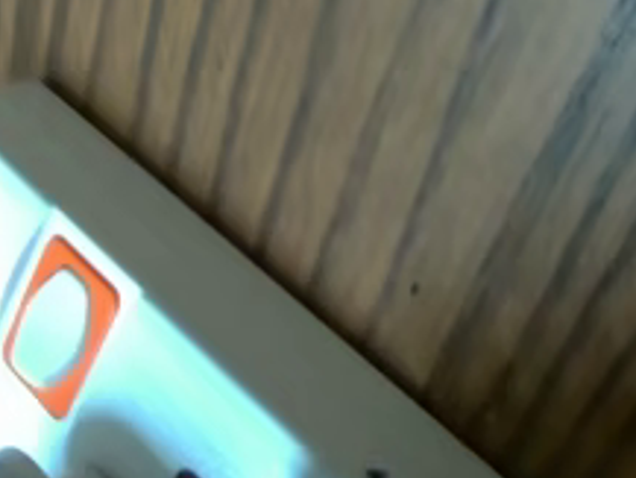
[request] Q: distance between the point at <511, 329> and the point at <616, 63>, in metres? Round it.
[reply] 0.03 metres
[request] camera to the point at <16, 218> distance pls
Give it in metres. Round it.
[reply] 0.13 metres
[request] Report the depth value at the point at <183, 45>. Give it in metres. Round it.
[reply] 0.13 metres
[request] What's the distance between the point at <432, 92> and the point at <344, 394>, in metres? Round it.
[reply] 0.04 metres
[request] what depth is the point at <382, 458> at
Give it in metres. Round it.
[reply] 0.11 metres
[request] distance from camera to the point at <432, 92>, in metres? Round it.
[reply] 0.10 metres
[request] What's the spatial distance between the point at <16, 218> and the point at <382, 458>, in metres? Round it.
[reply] 0.06 metres
